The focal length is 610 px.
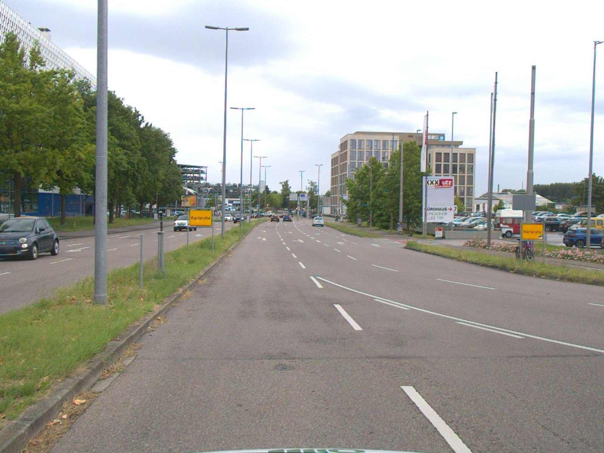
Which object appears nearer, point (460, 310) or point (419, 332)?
point (419, 332)

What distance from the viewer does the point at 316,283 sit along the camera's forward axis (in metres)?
16.0

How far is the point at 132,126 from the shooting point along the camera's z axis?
76177 mm

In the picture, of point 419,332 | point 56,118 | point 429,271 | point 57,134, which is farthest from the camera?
point 57,134

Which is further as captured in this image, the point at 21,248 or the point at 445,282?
the point at 21,248

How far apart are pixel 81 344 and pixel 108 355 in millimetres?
344

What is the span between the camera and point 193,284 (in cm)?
1369

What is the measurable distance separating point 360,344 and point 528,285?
37.0 feet

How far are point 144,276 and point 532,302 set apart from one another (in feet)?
27.2

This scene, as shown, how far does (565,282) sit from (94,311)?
15501mm

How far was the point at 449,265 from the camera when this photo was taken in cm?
2622

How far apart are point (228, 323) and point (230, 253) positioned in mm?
17373

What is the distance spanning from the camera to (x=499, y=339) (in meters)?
8.56

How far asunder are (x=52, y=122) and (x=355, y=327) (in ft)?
132

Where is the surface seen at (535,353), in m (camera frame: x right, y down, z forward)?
(2.93, 1.52, 7.75)

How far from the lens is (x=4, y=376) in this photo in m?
5.40

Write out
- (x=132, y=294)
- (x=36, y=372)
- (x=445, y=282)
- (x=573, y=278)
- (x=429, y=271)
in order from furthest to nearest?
(x=429, y=271), (x=573, y=278), (x=445, y=282), (x=132, y=294), (x=36, y=372)

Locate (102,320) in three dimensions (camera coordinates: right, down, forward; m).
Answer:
(-2.66, 1.20, 8.06)

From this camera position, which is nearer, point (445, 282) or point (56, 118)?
point (445, 282)

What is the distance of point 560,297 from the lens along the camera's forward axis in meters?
14.6

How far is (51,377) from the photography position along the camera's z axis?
531 cm

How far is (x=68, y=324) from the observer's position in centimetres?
784

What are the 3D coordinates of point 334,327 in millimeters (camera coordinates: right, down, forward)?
(490, 1448, 9225)
